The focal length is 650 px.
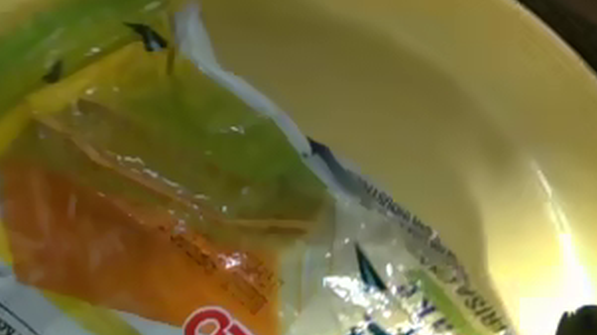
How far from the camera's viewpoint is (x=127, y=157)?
8.5cm

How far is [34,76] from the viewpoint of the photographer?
79 mm

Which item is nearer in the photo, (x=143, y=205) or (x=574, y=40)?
(x=143, y=205)

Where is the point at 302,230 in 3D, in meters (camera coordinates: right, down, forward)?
(0.000, 0.009, 0.097)

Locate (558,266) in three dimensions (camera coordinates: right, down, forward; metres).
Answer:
(0.048, 0.018, 0.124)

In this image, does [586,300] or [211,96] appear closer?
[211,96]

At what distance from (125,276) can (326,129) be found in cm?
4.0

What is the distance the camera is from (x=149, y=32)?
8.0 cm

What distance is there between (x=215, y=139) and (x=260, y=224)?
0.050ft

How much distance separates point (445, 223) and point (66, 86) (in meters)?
0.071

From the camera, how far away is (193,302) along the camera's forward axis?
0.094m

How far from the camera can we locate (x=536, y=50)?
0.331 ft

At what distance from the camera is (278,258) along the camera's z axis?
0.320 feet

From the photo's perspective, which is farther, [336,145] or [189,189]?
[336,145]

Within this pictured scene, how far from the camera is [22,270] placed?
84 mm

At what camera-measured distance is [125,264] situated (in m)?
0.089

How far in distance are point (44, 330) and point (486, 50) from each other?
7.7 centimetres

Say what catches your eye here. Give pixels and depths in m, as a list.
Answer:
- small green-and-yellow printed wrapper (167, 234): 0.090 m
- round yellow plate (502, 115): 0.111 m
